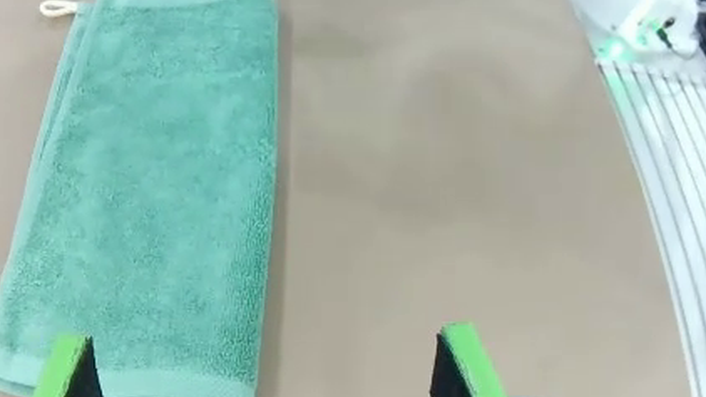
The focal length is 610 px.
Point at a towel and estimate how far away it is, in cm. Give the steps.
Location: (151, 220)
Edges: (26, 183), (273, 208)
Span in the image = sqrt((273 - 26)^2 + (208 - 183)^2) = 248 px
Physical span ≈ 17.2 cm
Depth = focal length * physical span / span in the image = 610 * 17.2 / 248 = 42.3 cm
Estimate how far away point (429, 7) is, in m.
0.541
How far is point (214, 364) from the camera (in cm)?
32.3
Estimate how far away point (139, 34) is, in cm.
48.9
